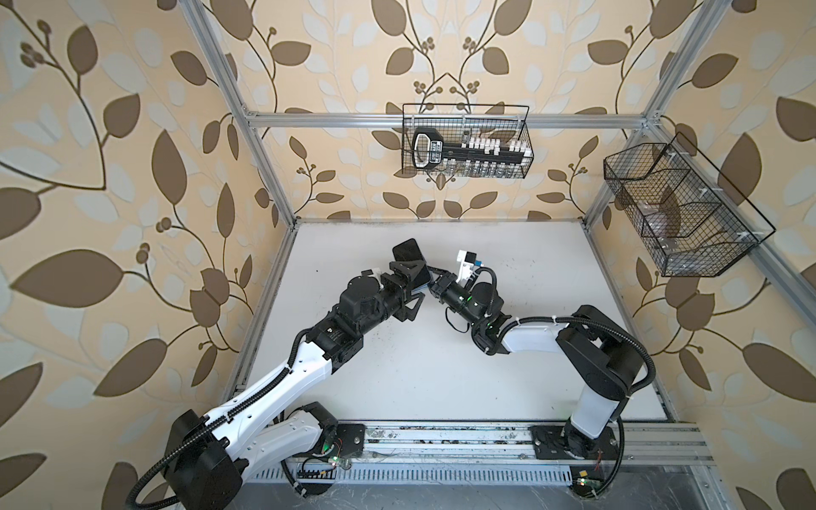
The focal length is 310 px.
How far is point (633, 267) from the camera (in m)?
1.010
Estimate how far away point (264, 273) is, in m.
1.083
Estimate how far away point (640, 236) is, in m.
0.763
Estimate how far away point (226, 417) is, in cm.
42.5
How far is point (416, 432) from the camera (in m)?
0.773
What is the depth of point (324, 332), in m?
0.561
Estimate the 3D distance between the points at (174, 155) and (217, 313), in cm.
41.1
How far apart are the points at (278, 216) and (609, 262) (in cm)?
125.8
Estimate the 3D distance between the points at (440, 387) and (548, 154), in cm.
80.7
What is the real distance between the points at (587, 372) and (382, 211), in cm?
92.2
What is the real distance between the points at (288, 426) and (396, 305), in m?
0.301
